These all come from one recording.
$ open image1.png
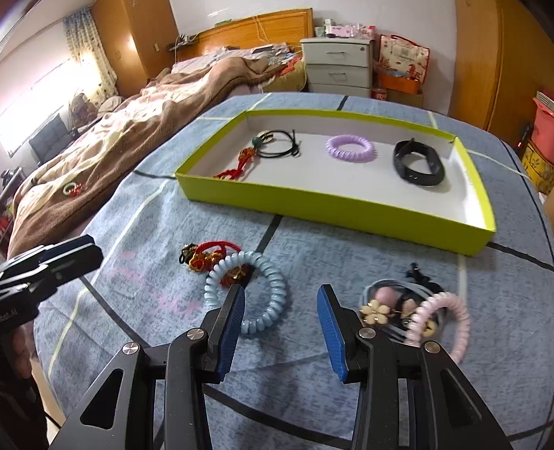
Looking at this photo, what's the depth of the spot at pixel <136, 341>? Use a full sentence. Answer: The spot at pixel <136, 341> appears at a camera distance of 0.12m.
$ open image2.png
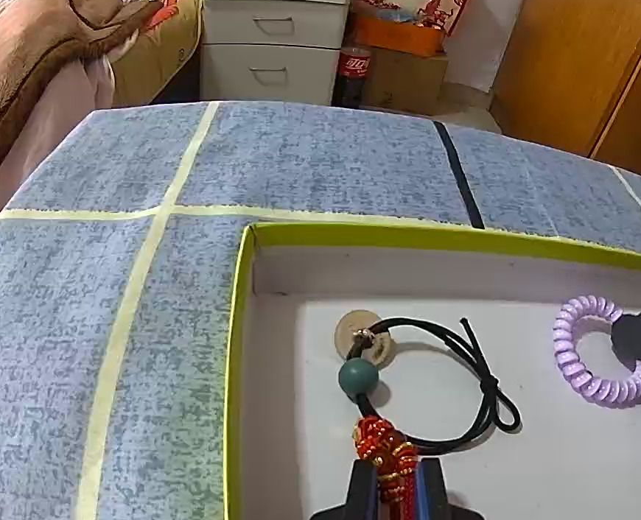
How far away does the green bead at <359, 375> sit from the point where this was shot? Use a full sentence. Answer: The range from the camera to the green bead at <359, 375> is 0.14m.
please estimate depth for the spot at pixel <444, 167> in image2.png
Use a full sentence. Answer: Measured from the camera, the spot at pixel <444, 167> in image2.png is 0.26m away.
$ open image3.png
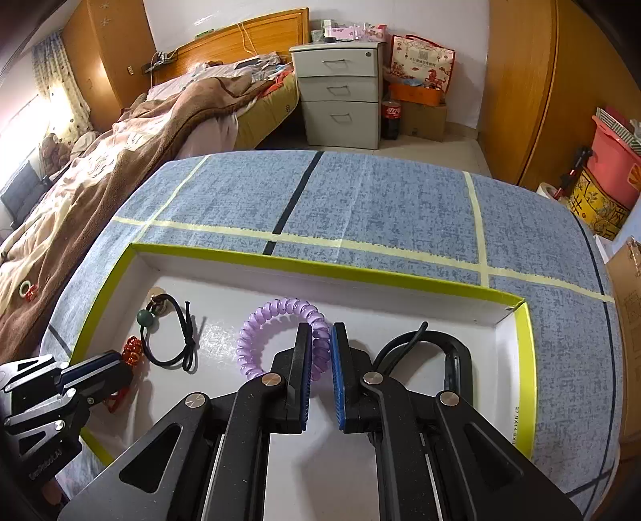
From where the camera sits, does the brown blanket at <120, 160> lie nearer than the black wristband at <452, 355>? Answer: Nope
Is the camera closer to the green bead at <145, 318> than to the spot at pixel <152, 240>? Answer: Yep
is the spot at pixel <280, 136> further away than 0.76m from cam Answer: Yep
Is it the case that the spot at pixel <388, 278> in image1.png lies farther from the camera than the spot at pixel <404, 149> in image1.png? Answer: Nope
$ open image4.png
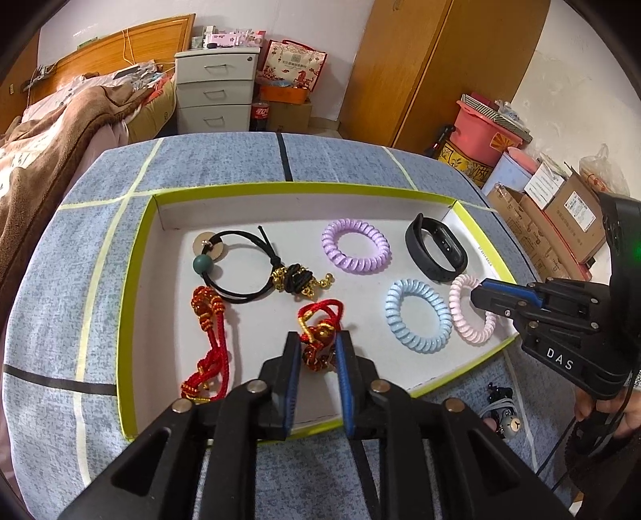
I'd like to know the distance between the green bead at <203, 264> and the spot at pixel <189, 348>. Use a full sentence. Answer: As the crow flies, the green bead at <203, 264> to the spot at pixel <189, 348> is 0.05m.
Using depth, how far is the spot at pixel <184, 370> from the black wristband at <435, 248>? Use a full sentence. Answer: The distance of the spot at pixel <184, 370> from the black wristband at <435, 248> is about 0.22m.
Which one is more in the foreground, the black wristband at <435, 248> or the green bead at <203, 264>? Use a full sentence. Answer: Comparing the black wristband at <435, 248> and the green bead at <203, 264>, the smaller distance from the camera belongs to the green bead.
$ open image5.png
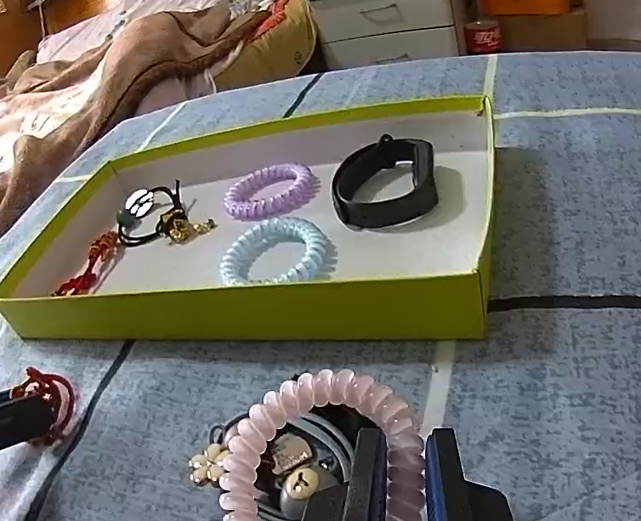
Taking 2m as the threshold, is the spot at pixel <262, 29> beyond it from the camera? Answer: Nope
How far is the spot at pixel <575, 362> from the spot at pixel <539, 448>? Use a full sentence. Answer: The straight-line distance between the spot at pixel <575, 362> and the spot at pixel <539, 448> is 0.04m.
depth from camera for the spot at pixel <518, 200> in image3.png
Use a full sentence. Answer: The depth at the spot at pixel <518, 200> in image3.png is 0.18m.
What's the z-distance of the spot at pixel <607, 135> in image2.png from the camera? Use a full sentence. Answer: Relative to the camera, the spot at pixel <607, 135> in image2.png sits at a depth of 0.89m.
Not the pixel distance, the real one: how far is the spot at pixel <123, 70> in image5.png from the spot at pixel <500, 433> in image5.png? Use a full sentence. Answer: Taking depth into account, the spot at pixel <123, 70> in image5.png and the spot at pixel <500, 433> in image5.png are 0.93m apart.
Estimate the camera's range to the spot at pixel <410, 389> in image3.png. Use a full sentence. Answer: From where the picture was taken, the spot at pixel <410, 389> in image3.png is about 0.11m away.
